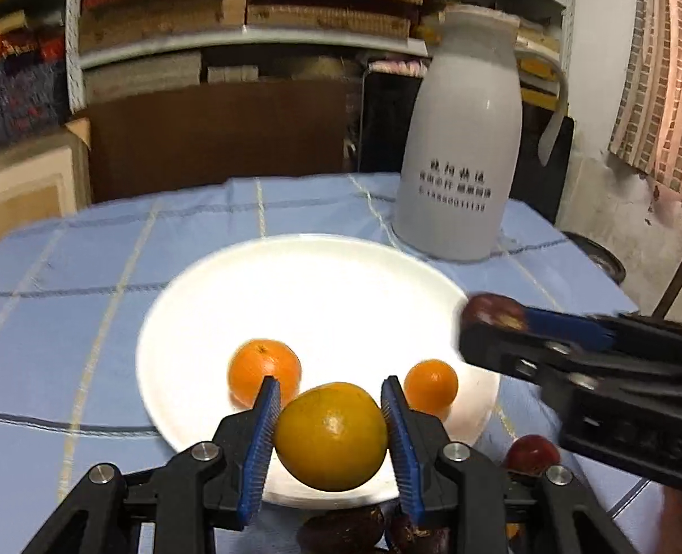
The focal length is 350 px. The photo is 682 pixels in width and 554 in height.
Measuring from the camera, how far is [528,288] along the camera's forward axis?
0.367 m

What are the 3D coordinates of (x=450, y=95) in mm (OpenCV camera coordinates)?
(115, -192, 319)

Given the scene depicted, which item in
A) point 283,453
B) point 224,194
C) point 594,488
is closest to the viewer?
point 283,453

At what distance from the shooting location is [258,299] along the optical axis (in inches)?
11.66

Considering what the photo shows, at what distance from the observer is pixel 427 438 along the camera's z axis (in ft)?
0.266

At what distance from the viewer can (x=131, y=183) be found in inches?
36.11

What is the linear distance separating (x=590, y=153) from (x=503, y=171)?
1329 mm

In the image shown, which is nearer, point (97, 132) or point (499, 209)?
point (499, 209)

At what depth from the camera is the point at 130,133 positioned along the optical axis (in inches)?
33.58

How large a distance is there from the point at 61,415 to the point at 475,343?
276mm

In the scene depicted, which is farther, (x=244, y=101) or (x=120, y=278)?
(x=244, y=101)

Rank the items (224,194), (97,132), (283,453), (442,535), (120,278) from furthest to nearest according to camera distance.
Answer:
1. (97,132)
2. (224,194)
3. (120,278)
4. (442,535)
5. (283,453)

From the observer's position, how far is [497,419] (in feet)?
0.735

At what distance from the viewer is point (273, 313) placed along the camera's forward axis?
0.942 ft

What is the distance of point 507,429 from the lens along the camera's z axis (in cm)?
21.6

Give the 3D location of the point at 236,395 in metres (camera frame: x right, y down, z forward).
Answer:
(-0.063, 0.071, 0.194)

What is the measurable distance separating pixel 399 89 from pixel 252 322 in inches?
39.08

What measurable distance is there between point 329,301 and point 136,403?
0.599ft

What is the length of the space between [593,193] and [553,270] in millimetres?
1242

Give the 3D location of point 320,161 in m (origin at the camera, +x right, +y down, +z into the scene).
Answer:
(-0.067, -0.380, 1.101)

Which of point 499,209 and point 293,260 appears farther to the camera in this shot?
point 499,209

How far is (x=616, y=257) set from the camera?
117.0 cm

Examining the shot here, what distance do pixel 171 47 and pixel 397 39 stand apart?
721mm
